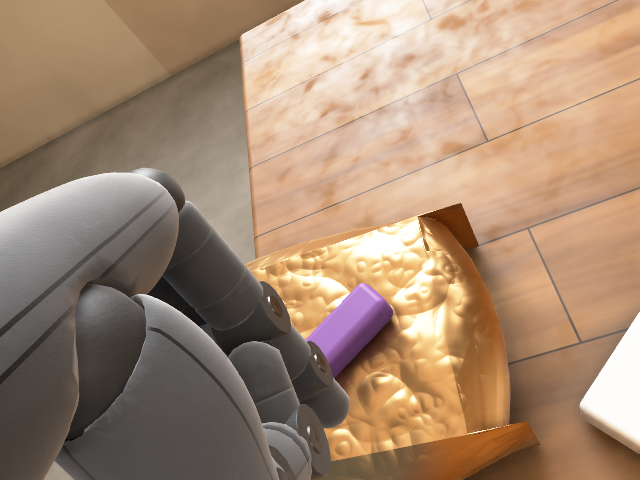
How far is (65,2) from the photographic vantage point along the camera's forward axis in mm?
2004

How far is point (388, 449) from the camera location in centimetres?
28.6

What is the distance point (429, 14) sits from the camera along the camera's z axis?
0.544 meters

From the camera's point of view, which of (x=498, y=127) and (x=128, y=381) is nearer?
(x=128, y=381)

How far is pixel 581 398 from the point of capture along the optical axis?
0.311m

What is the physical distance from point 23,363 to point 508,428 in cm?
25.4

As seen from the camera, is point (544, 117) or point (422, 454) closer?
point (422, 454)

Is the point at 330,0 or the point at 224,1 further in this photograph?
the point at 224,1

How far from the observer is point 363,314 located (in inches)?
12.14

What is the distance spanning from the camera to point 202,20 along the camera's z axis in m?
2.132

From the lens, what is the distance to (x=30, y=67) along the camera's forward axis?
2197 millimetres

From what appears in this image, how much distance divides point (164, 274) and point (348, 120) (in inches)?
15.92

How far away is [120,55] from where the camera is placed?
86.90 inches

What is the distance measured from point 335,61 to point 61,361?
546mm

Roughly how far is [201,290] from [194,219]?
19mm

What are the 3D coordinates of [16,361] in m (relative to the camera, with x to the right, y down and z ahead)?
(-0.037, 0.015, 0.064)

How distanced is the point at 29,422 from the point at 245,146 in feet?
5.994

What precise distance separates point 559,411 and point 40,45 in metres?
2.376

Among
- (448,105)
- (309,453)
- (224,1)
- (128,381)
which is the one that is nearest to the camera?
(128,381)

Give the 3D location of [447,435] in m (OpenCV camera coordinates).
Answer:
(0.066, 0.102, 0.276)

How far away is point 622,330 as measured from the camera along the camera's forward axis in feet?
1.050

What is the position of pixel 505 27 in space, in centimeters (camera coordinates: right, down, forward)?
(17.0, -19.5, 48.8)

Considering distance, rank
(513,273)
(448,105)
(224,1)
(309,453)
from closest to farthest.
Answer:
1. (309,453)
2. (513,273)
3. (448,105)
4. (224,1)
